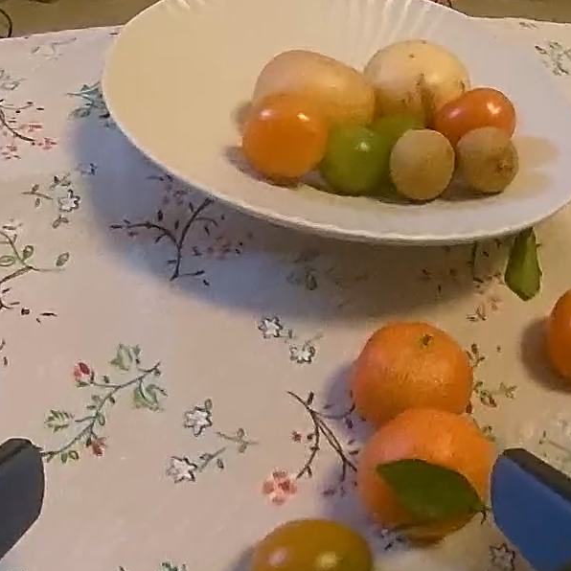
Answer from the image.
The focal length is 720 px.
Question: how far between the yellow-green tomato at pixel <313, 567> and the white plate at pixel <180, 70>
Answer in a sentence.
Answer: In the real scene, the yellow-green tomato at pixel <313, 567> and the white plate at pixel <180, 70> are separated by 224 millimetres, point to point.

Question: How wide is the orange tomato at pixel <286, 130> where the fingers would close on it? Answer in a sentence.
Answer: The span of the orange tomato at pixel <286, 130> from edge to edge is 31 millimetres.

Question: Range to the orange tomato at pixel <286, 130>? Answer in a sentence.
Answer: The camera is separated from the orange tomato at pixel <286, 130> by 255 millimetres.

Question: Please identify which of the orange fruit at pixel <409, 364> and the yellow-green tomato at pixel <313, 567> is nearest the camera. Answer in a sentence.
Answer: Comparing how far the orange fruit at pixel <409, 364> and the yellow-green tomato at pixel <313, 567> are from the camera, the nearer is the yellow-green tomato.

